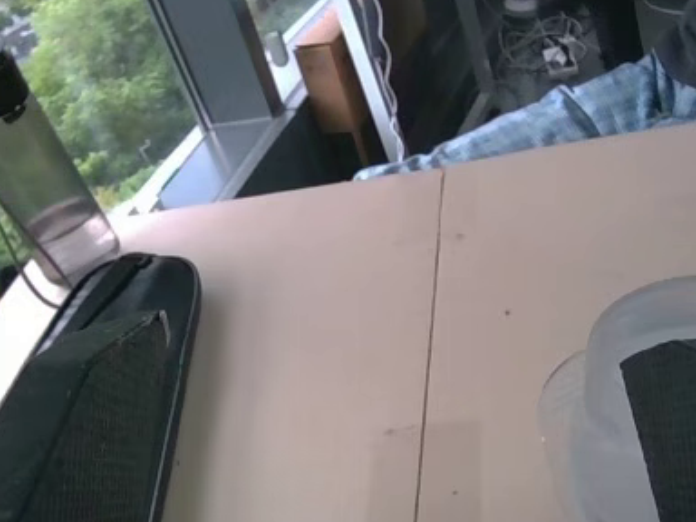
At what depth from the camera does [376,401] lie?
1.265 feet

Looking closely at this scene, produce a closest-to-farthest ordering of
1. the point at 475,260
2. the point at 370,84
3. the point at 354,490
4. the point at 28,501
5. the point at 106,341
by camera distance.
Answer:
the point at 28,501
the point at 106,341
the point at 354,490
the point at 475,260
the point at 370,84

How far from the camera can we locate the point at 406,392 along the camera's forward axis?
0.386 meters

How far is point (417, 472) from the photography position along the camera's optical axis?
1.129ft

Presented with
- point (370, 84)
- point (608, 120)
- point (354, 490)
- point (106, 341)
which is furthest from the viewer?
point (370, 84)

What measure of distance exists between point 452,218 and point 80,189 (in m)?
0.293

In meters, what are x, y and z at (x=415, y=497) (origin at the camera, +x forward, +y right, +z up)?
(0.333, 0.032, -0.110)

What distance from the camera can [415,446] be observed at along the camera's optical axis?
356 millimetres

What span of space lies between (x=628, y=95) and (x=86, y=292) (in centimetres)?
69.7

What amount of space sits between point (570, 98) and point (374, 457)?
0.686 m

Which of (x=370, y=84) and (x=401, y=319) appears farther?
(x=370, y=84)

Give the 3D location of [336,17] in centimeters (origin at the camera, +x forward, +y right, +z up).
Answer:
(130.2, -1.9, 42.7)

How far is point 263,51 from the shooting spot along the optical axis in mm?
1280

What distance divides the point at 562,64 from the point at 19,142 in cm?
101.3

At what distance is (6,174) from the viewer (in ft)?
1.751

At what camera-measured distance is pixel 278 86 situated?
1.287 metres

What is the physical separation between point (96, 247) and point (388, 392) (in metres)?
0.312

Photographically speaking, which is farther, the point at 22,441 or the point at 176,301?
the point at 176,301

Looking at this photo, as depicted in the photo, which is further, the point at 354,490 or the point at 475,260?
the point at 475,260

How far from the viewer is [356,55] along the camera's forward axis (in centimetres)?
123.3

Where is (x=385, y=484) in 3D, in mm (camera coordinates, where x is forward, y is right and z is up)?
(343, 18, -108)

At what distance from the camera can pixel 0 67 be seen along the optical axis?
49.7 centimetres

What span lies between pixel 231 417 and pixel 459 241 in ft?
0.608
